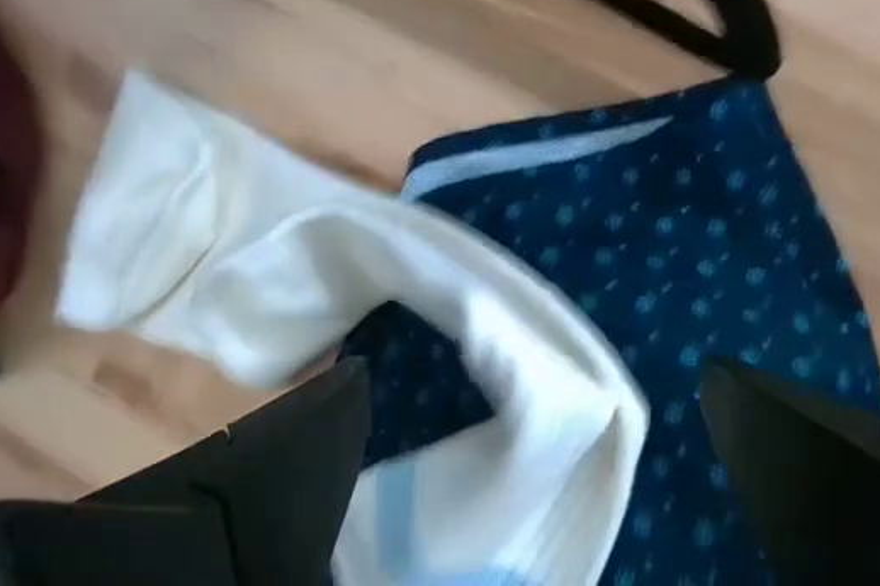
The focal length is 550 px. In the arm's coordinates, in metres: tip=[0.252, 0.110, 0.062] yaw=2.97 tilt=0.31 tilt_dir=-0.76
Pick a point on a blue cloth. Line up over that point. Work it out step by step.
Blue cloth: pixel (670, 226)
Where the gripper would land: (569, 332)
Gap right in the image ≈ 0.024 m
Gap up in the image ≈ 0.024 m
Image right, in the arm's axes = (cos(yaw), sin(yaw)) = (cos(2.97), sin(2.97)) = (-0.985, 0.171)
Image up, in the arm's axes = (-sin(yaw), cos(yaw)) = (-0.171, -0.985)
Move = gap right · image right + gap up · image up = 0.024 · (-0.985, 0.171) + 0.024 · (-0.171, -0.985) = (-0.028, -0.020) m
New position = tip + move = (0.252, 0.110) + (-0.028, -0.020) = (0.224, 0.090) m
Distance to move = √((-0.028)² + (-0.020)²) = 0.034 m
Lined up before moving (within 0.02 m)? 0.034 ≥ 0.02, so no
